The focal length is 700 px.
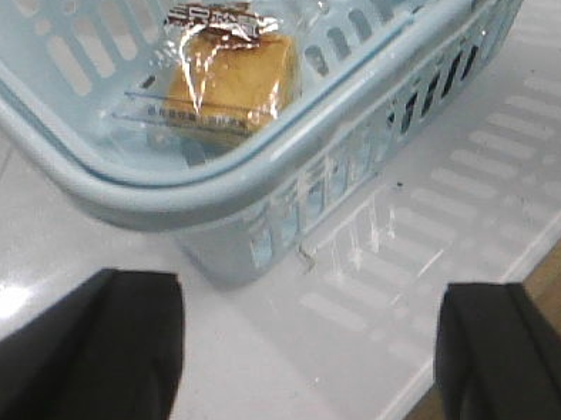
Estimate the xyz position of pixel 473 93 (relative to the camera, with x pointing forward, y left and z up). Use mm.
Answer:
(461, -130, 79)

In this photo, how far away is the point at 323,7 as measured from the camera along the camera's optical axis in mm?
495

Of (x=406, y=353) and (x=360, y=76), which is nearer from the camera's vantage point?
(x=360, y=76)

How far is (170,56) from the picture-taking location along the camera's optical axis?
42.0 cm

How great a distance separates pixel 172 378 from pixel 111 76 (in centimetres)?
38.0

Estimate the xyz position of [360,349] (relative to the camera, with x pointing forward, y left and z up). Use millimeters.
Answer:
(399, -46, -79)

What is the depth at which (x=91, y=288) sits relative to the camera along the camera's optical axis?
108mm

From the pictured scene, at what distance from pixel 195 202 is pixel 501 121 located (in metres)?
0.28

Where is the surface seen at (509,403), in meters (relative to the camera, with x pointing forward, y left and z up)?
(0.085, -0.028, -0.023)

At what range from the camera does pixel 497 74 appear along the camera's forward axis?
46.5 centimetres

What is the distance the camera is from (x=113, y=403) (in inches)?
3.45

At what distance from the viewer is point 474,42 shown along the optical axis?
39.0 centimetres

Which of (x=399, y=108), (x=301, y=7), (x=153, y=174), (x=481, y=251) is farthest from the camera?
(x=301, y=7)

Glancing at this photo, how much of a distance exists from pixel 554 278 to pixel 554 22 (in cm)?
83.7

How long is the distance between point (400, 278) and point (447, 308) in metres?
0.31

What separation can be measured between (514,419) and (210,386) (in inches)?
13.10

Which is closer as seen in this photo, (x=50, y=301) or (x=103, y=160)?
(x=103, y=160)

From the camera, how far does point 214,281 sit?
0.42m

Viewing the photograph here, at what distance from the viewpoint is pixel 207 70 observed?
420 millimetres

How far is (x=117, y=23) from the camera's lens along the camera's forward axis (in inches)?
17.27

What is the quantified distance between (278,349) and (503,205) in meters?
0.16

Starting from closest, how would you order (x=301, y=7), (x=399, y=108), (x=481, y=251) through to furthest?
(x=399, y=108), (x=481, y=251), (x=301, y=7)

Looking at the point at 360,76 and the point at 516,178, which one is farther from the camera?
the point at 516,178
